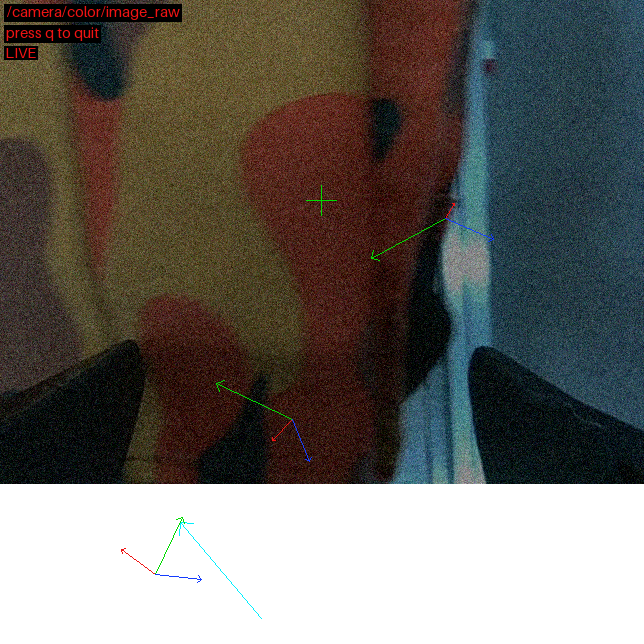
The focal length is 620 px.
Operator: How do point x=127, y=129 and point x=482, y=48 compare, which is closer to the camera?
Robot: Point x=127, y=129.
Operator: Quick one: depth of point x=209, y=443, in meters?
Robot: 0.146m.
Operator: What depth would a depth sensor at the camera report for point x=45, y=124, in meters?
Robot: 0.161m.
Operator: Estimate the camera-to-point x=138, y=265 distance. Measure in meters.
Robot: 0.150m.
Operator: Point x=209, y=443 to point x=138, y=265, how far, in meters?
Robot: 0.047m.
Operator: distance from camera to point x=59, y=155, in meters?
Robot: 0.159m.
